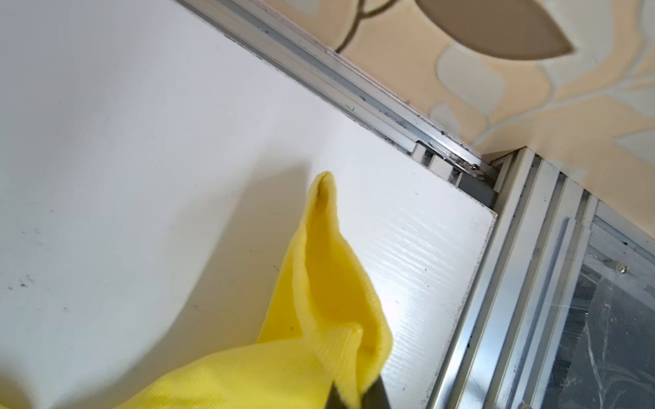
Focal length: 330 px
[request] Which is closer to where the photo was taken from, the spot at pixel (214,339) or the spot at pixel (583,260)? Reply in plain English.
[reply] The spot at pixel (214,339) sits closer.
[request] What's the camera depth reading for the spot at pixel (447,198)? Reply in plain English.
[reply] The depth is 266 mm.
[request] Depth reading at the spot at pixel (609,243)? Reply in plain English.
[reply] About 287 mm from the camera.
